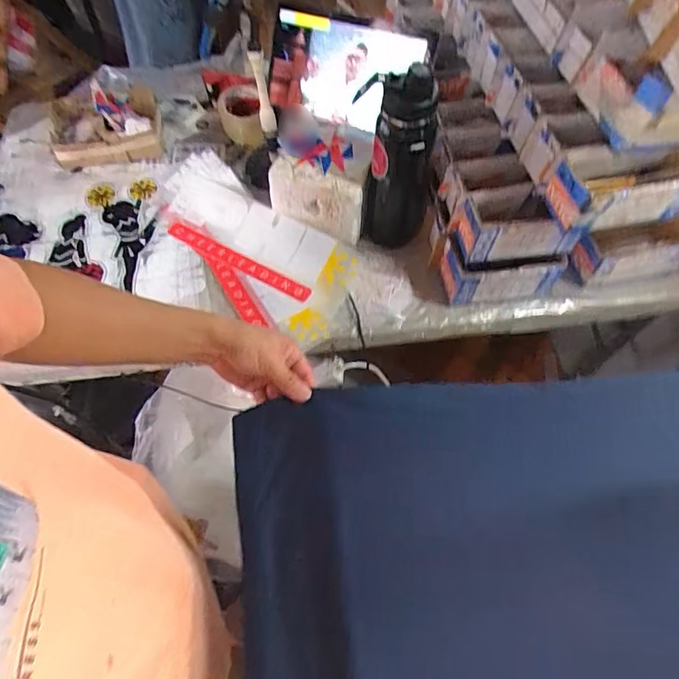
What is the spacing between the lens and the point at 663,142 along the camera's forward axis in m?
0.526

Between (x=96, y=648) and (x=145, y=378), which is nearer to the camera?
(x=96, y=648)

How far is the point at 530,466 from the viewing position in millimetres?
466

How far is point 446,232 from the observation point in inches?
27.76

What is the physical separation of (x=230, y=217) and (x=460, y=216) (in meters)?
0.375

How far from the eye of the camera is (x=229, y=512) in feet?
3.371

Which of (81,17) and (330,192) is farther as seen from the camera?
(81,17)

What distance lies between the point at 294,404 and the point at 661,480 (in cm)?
35.8

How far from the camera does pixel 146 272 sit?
77.1 cm

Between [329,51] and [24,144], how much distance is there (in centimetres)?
57.8

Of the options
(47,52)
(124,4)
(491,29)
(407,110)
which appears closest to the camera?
(407,110)

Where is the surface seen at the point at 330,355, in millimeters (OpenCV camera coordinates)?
(-14, 25, 751)

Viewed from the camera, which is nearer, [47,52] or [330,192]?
[330,192]

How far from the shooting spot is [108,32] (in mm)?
2149

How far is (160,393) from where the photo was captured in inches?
39.83

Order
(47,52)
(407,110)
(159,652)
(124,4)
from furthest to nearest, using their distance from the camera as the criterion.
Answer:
(47,52) > (124,4) > (407,110) > (159,652)

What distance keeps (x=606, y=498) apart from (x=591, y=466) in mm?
30

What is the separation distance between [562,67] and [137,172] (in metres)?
0.681

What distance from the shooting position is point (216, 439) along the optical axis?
1095 mm

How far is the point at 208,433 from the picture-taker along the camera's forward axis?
1.097 m

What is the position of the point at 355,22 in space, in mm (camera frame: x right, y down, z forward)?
(23, -476, 725)

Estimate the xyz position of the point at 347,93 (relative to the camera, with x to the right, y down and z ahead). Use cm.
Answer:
(1.4, -41.2, 81.1)

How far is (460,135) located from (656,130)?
282 millimetres
